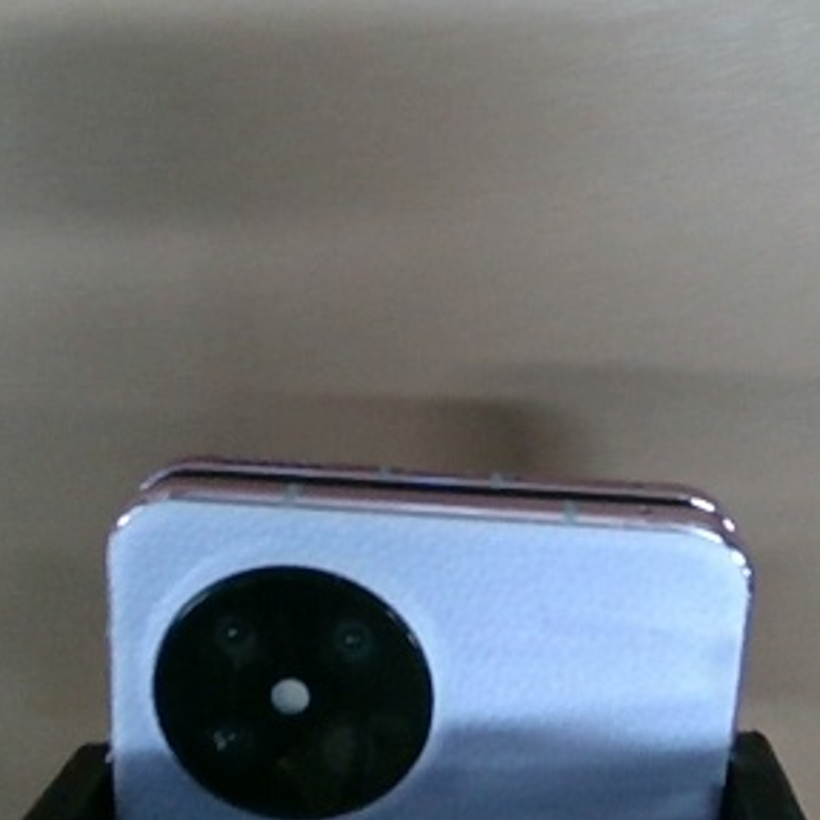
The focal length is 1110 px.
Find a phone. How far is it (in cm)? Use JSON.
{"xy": [427, 707], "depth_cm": 12.8}
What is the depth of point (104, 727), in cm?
19.9
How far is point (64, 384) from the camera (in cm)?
18.2
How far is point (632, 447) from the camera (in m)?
0.186
